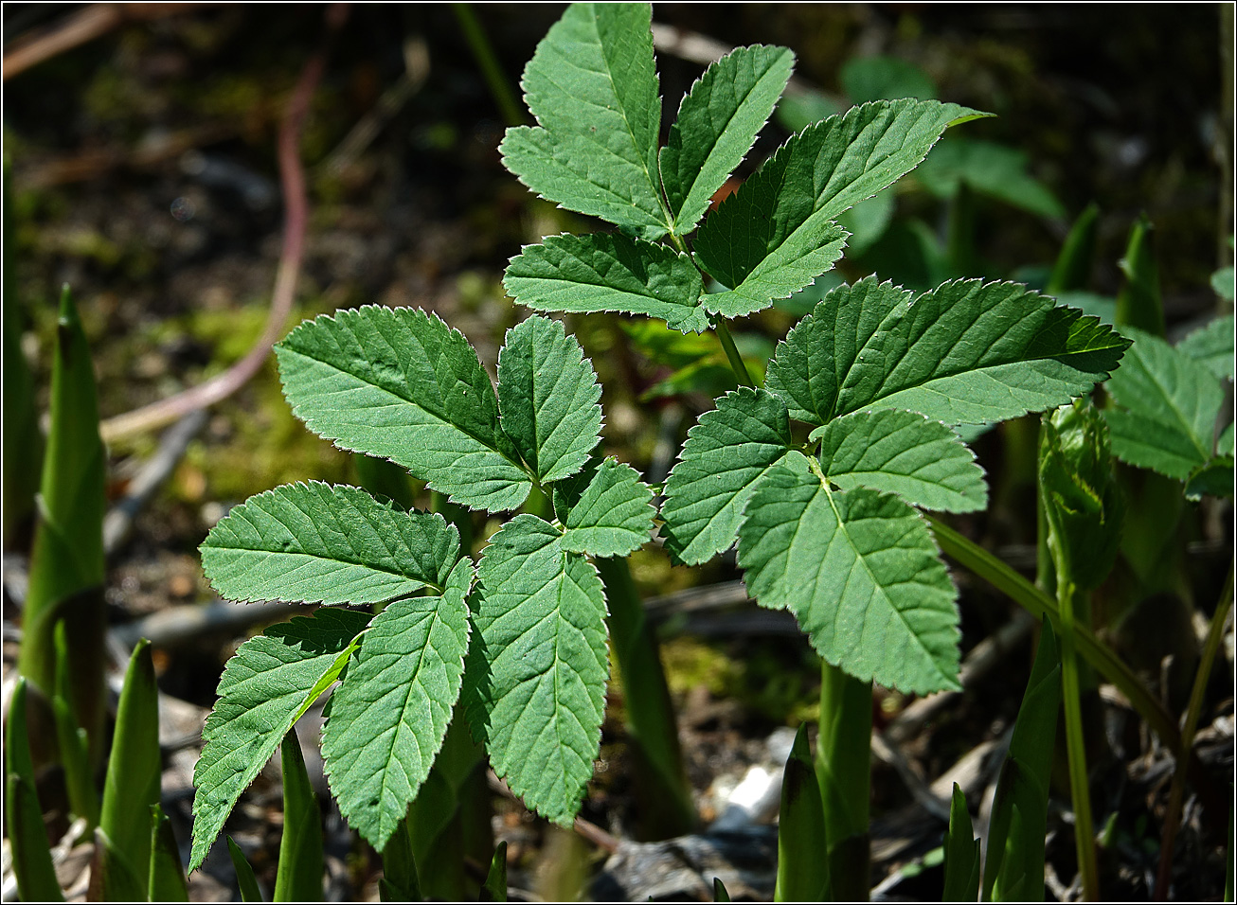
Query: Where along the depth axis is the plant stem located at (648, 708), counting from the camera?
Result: about 28.3 cm
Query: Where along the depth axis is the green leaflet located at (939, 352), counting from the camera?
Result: about 22.0 cm
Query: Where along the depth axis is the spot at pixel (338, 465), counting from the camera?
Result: about 39.1 cm
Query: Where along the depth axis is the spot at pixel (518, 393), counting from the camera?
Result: about 22.9 cm
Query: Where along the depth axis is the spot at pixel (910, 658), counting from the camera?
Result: about 19.6 cm
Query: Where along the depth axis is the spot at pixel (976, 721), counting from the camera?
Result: about 32.5 cm
